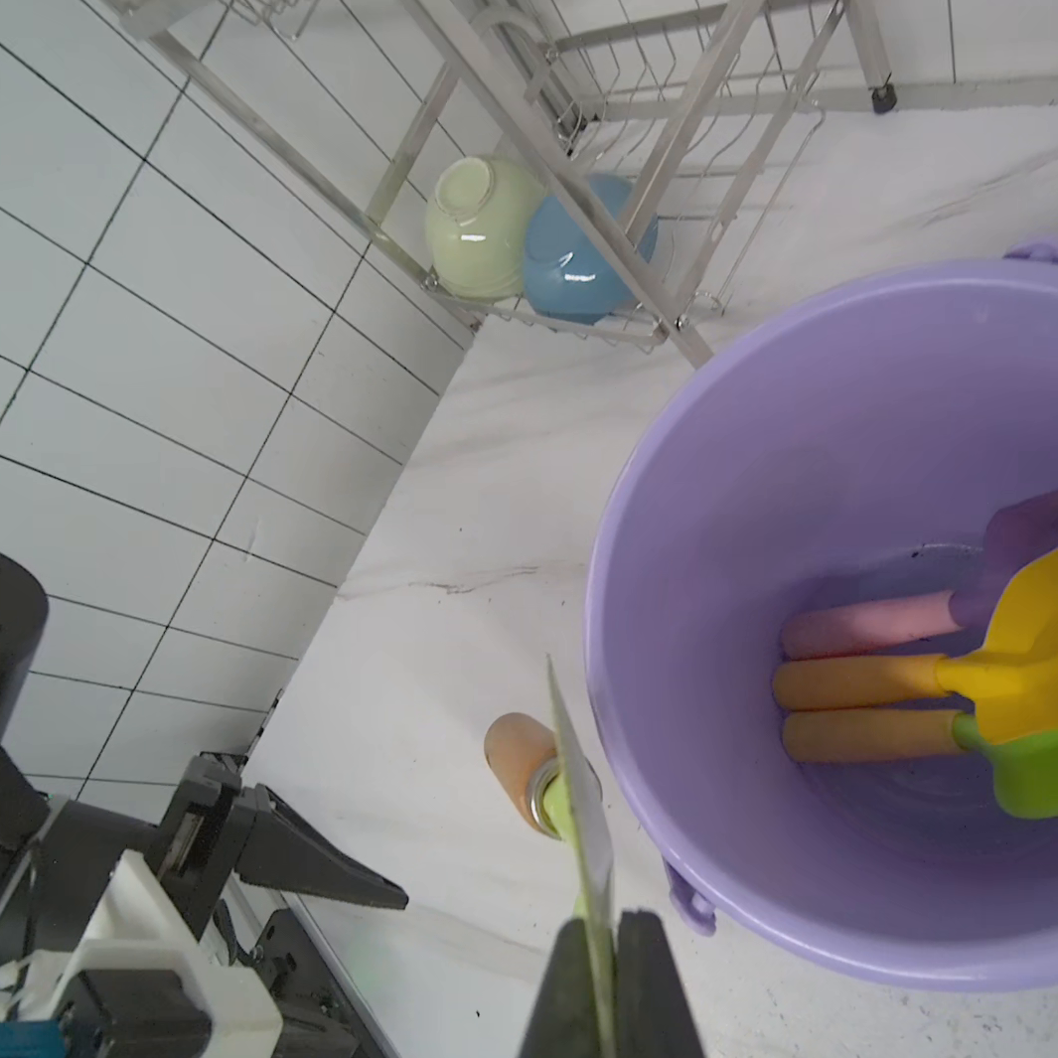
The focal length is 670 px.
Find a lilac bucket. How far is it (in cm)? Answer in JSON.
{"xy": [945, 389], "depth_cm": 26.0}
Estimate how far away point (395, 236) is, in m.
0.618
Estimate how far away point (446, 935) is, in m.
0.452
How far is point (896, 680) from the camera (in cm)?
30.5
